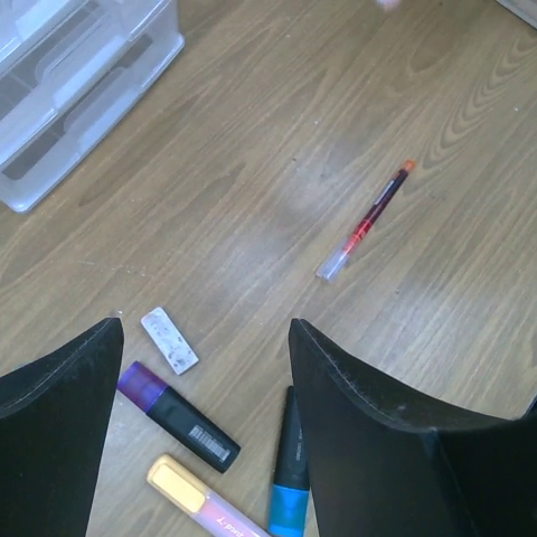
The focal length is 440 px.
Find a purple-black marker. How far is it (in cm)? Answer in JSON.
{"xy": [181, 415], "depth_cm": 32.8}
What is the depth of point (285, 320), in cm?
36.5
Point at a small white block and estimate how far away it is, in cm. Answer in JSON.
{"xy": [169, 340], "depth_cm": 34.5}
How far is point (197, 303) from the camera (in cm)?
36.6
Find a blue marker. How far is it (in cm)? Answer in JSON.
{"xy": [288, 470], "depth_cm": 32.0}
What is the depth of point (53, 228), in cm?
38.0
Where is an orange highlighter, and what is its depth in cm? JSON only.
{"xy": [198, 502], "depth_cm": 31.0}
